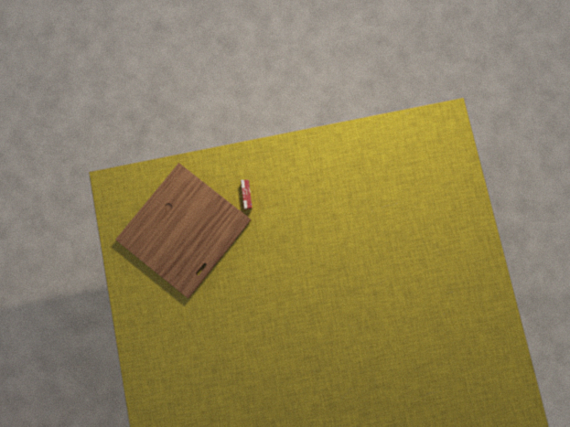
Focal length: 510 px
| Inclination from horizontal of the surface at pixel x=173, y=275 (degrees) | 0° |
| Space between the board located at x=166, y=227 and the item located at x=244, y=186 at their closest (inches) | 0.3 inches |
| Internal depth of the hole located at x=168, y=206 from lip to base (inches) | 0.2 inches |
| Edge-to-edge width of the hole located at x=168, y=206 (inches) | 0.6 inches |
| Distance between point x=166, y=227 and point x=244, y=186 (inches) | 7.1 inches |
